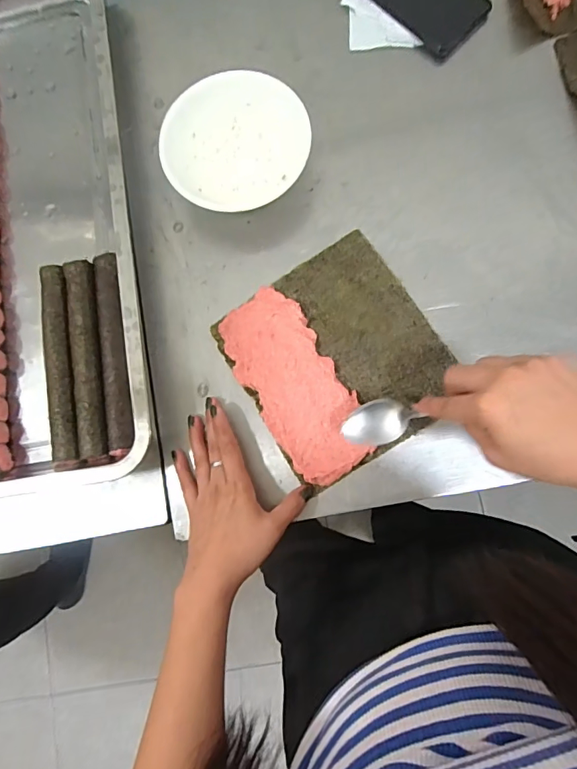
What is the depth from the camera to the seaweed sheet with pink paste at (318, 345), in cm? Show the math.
Edge pixels: (266, 287), (374, 458)
Real size parallel to the image plane ~ 19.6 cm
Apparent size = sqrt((374 - 266)**2 + (458 - 287)**2) = 202 px
Focal length ~ 460 px
Depth = focal length * real size / apparent size = 460 * 19.6 / 202 = 44.6 cm
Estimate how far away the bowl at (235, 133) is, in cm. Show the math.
Edge pixels: (158, 141), (312, 141)
Real size parallel to the image plane ~ 15.8 cm
Apparent size = 312 - 158 = 154 px
Depth = focal length * real size / apparent size = 460 * 15.8 / 154 = 47.2 cm
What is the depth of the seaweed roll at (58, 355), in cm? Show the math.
Edge pixels: (49, 265), (66, 470)
Real size parallel to the image plane ~ 20.8 cm
Apparent size = sqrt((66 - 49)**2 + (470 - 265)**2) = 206 px
Depth = focal length * real size / apparent size = 460 * 20.8 / 206 = 46.4 cm
